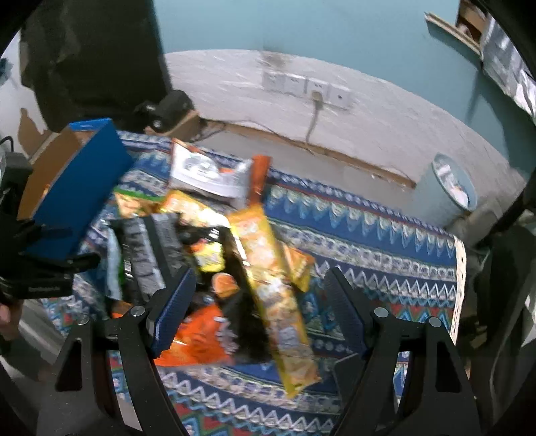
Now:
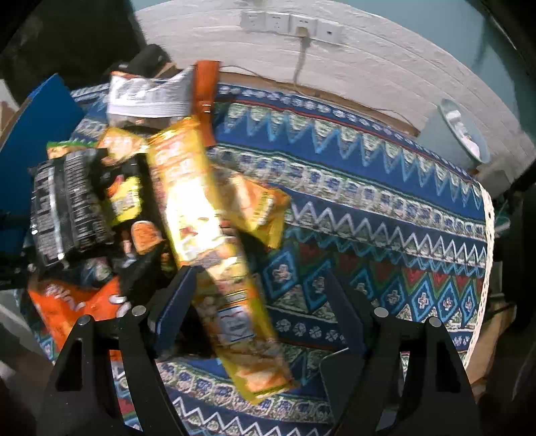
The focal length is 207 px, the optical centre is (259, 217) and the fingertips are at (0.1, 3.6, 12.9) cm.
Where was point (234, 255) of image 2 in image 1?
[290, 296]
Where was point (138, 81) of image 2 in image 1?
[204, 158]
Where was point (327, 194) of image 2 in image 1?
[337, 256]
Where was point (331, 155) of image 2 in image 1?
[342, 229]
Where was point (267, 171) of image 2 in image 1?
[298, 240]
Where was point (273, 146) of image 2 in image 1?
[303, 222]
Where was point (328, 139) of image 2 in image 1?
[340, 217]
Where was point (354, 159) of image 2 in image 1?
[357, 231]
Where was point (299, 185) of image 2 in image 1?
[320, 250]
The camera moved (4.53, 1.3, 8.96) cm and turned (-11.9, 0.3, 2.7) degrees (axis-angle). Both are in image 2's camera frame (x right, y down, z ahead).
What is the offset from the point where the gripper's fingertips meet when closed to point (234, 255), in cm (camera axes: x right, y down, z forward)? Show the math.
Same point in image 1: (290, 296)
Lens distortion: small
Corrected for the turn = (290, 296) rotated by (11.9, -0.3, -2.7) degrees = (290, 248)
Parallax in x = 290 − 234 = 56 px
Pixels from centre = 290 − 259 = 31 px
Depth = (focal length × move right − pixels from centre × move ahead) / parallax = (207 × 4.53 − 31 × 8.96) / 56 = (937.71 − 277.76) / 56 = 659.95 / 56 = 11.8 cm
Right of the camera = (x − centre x) × depth / focal length = (234 − 259) × 11.8 / 207 = -1.4 cm
Down from the camera = (y − centre y) × depth / focal length = (255 − 217) × 11.8 / 207 = 2.2 cm
From the fingertips = (right, down, depth) − fingertips = (-1.4, 2.2, 11.8) − (0.1, 3.6, 12.9) = (-1.5, -1.4, -1.1) cm
Would closing now pinch that exact spot? maybe
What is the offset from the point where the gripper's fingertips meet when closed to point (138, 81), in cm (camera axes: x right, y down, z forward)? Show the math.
Same point in image 1: (204, 158)
Lens distortion: too large to triangulate
Depth by eye ≈ 15.0 cm
Right of the camera ≈ -12.4 cm
Down from the camera ≈ -13.9 cm
From the fingertips = (right, down, depth) − fingertips = (-12.4, -13.9, 15.0) − (0.1, 3.6, 12.9) = (-12.5, -17.5, 2.1) cm
Would closing now pinch that exact spot? no
